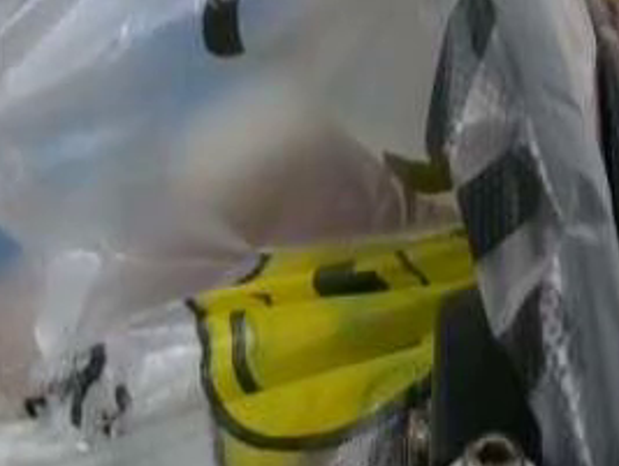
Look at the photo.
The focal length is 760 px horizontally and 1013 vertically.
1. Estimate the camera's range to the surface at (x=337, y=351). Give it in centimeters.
~13.0 centimeters
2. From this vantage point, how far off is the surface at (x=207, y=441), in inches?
~5.4 inches
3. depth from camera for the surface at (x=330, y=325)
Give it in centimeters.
~13.1 centimeters
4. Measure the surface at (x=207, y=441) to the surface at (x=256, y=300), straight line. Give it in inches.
~0.8 inches
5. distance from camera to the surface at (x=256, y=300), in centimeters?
~13.5 centimeters
